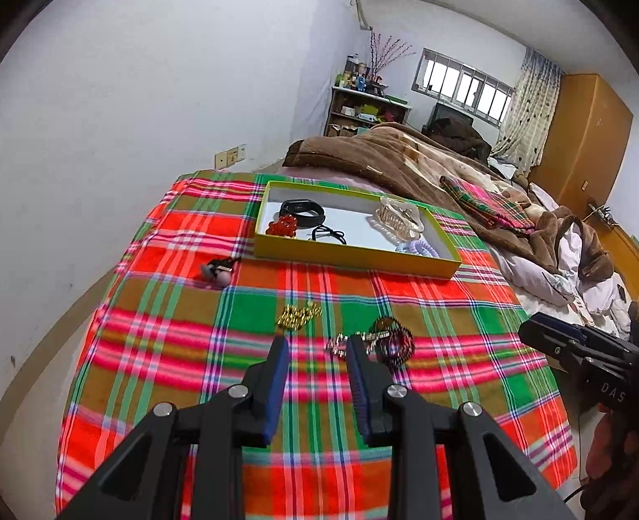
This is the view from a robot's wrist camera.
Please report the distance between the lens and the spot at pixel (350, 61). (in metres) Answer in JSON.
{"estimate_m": 1.996}
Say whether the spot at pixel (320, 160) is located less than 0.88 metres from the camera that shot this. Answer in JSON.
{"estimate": true}
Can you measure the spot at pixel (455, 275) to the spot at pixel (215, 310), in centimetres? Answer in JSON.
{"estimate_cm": 33.0}
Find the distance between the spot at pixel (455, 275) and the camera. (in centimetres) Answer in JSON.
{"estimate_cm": 34.6}
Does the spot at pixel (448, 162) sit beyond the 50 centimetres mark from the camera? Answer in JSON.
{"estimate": true}
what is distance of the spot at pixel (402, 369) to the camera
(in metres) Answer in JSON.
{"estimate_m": 0.214}
